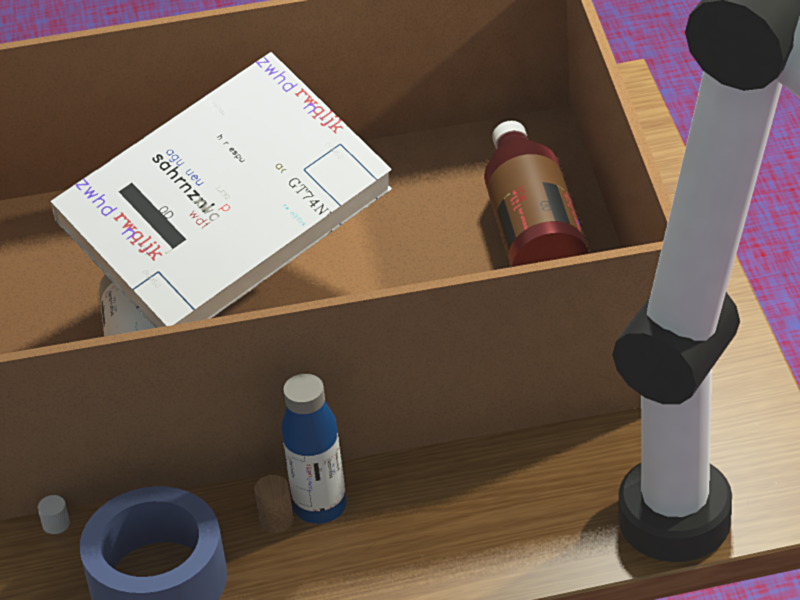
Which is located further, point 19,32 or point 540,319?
point 19,32

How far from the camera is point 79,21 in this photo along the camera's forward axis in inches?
142.27

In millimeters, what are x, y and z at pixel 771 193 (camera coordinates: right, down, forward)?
(498, -143, 3215)

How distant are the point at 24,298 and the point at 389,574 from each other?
0.461 meters

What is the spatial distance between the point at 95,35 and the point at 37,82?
0.231 ft

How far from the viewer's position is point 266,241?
1.971 meters

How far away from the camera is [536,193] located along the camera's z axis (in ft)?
6.715

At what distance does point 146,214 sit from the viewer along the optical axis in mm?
1985

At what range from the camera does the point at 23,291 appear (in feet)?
6.901

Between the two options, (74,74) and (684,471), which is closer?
(684,471)

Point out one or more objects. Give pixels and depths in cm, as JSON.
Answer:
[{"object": "cylinder", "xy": [274, 503], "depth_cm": 185.8}]

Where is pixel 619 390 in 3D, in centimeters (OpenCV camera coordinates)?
(17.7, 7.3, 193.3)

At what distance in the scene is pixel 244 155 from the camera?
2.014 m

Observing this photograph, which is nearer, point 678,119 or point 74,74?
point 74,74

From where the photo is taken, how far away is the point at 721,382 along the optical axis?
1965mm

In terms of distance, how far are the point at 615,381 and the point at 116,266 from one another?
416 millimetres

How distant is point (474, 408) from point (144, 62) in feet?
1.502

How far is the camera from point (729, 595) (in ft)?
8.927
